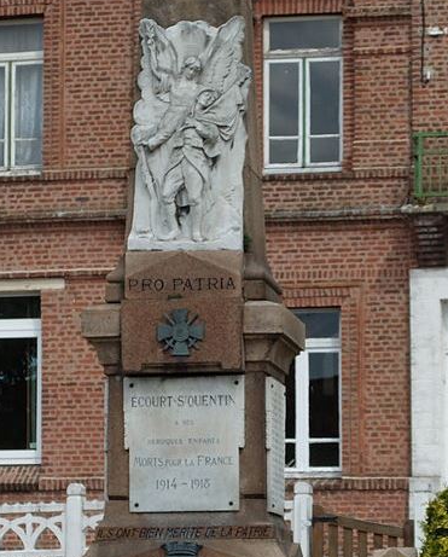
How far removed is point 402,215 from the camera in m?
25.6

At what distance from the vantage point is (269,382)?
14.8 m

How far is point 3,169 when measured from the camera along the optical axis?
88.3 feet

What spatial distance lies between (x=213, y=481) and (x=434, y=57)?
12227 millimetres

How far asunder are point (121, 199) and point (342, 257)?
2.73m

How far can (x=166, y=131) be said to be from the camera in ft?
50.2

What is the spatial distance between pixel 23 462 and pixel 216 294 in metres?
11.9

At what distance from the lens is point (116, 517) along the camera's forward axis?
1471 centimetres

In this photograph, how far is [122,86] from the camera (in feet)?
87.2

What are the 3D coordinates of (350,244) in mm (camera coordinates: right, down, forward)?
(1496, -399, 25885)

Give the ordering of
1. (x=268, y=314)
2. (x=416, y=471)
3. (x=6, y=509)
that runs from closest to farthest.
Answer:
(x=268, y=314) → (x=6, y=509) → (x=416, y=471)

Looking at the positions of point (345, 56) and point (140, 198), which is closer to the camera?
point (140, 198)

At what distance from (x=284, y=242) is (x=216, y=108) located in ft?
35.0

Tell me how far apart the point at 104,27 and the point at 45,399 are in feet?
14.9

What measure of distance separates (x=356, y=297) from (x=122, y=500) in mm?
11332

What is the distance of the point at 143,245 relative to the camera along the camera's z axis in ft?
49.3

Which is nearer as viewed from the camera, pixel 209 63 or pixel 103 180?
pixel 209 63

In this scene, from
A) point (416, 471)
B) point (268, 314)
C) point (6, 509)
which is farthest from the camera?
point (416, 471)

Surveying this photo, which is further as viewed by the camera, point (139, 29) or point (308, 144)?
point (308, 144)

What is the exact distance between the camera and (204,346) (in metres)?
14.7

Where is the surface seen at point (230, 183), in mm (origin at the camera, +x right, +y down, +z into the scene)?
(42, -657, 15150)

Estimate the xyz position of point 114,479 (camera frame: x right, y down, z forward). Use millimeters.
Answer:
(-740, 1350, 14772)

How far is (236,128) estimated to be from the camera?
1530 cm
